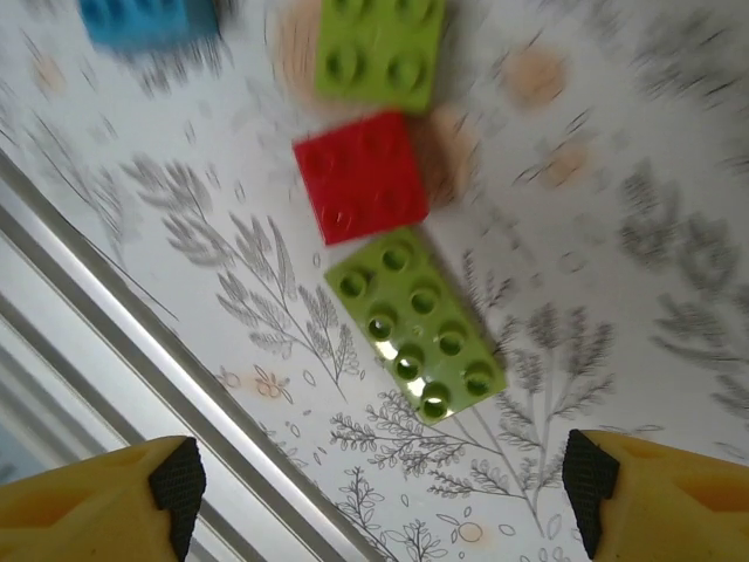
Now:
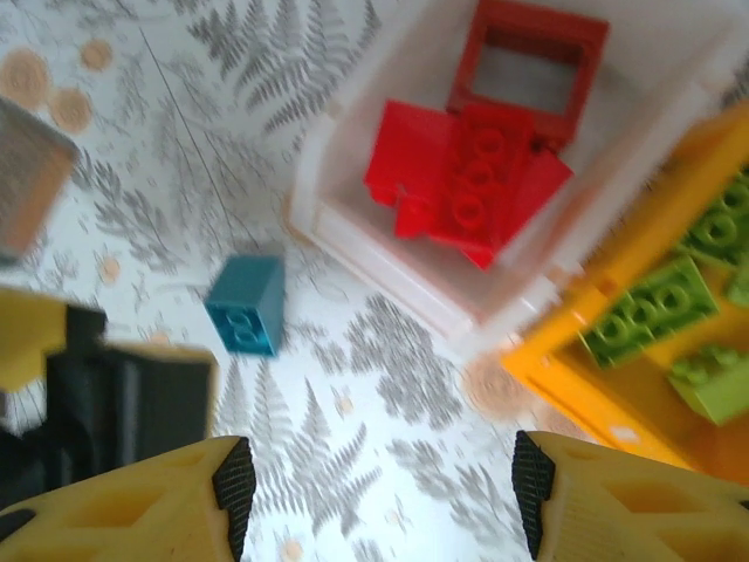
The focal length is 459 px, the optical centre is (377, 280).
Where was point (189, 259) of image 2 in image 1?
out of view
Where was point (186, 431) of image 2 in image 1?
moved
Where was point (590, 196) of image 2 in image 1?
out of view
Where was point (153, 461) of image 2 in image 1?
on the gripper
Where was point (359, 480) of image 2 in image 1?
out of view
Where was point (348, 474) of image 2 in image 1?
out of view
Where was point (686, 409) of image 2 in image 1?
out of view
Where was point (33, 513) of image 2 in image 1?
on the gripper
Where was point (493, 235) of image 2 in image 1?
out of view
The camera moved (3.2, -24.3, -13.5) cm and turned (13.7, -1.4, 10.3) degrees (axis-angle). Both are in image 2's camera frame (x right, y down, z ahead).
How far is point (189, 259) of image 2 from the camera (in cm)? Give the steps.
Same point in image 1: out of view, so can't triangulate
Estimated depth ≈ 28.5 cm
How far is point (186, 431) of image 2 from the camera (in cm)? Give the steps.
Same point in image 1: it moved, so can't triangulate
Estimated depth ≈ 15.8 cm
